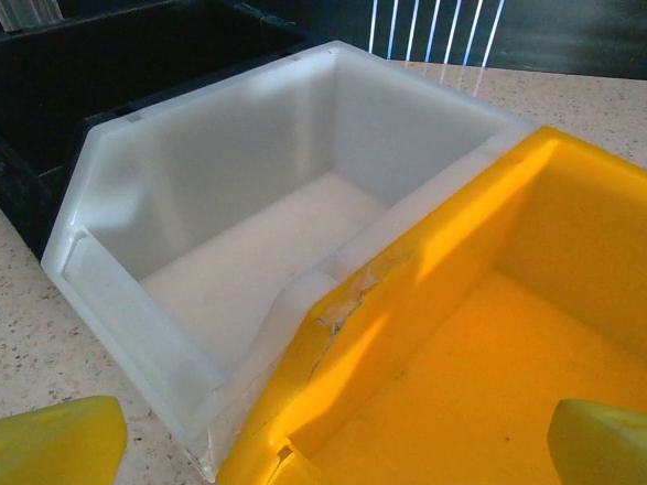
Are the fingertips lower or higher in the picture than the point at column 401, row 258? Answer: lower
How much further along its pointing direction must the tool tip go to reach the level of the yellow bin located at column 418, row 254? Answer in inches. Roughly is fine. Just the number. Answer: 2
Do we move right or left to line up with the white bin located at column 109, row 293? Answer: left
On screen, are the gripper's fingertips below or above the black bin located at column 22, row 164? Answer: below
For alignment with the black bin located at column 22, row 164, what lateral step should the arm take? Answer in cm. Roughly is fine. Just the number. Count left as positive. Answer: 15
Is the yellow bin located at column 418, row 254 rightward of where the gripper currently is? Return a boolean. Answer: true
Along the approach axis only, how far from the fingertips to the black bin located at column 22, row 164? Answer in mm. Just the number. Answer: 131
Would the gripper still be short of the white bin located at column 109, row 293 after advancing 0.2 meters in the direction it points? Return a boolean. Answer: false
